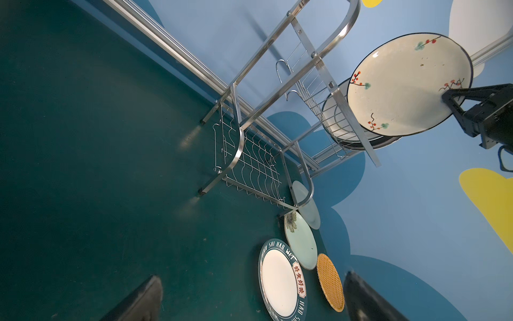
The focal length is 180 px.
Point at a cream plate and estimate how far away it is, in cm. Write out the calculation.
Location: (401, 78)
Opposite edges: (387, 42), (434, 125)
Apparent size = sqrt((434 - 387)**2 + (125 - 42)**2) = 95 px
Real size ~ 17.7 cm
Distance = focal length * real size / apparent size = 180 * 17.7 / 95 = 33.5 cm
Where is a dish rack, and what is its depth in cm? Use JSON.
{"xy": [237, 155], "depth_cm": 34.8}
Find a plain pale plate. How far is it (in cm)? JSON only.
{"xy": [309, 211], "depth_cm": 79.6}
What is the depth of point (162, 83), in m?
0.46
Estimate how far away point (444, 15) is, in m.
0.54
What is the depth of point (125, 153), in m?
0.32
